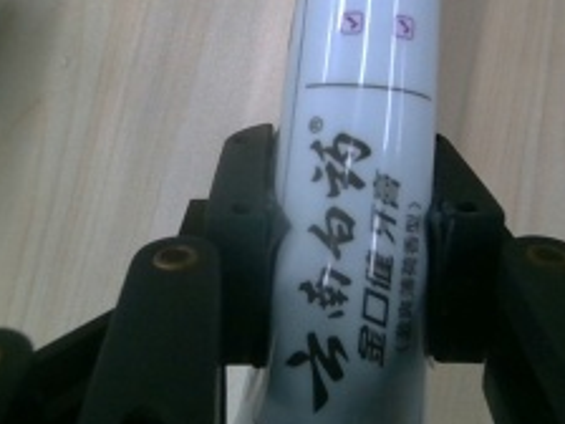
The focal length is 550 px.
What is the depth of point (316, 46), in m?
0.080
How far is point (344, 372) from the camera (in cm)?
7.6
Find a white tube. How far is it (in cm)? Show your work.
Position in the image: (341, 382)
Edges: (282, 130), (433, 138)
Size in pixels = √((433 − 282)² + (138 − 130)²) = 151 px
Actual size ≈ 2.2 cm
Depth = focal length × actual size / size in pixels = 550 × 2.2 / 151 = 8.0 cm
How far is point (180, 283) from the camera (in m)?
0.065
